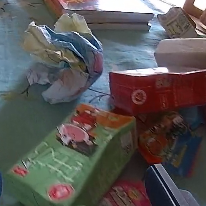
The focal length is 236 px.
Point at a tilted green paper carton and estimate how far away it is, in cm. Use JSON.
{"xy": [73, 165], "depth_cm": 13.3}
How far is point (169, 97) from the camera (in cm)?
18.1
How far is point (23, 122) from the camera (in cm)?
19.3
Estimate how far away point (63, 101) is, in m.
0.210
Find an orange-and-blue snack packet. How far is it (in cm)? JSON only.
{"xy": [168, 146], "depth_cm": 17.8}
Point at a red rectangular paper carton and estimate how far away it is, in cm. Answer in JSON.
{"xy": [159, 89], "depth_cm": 17.8}
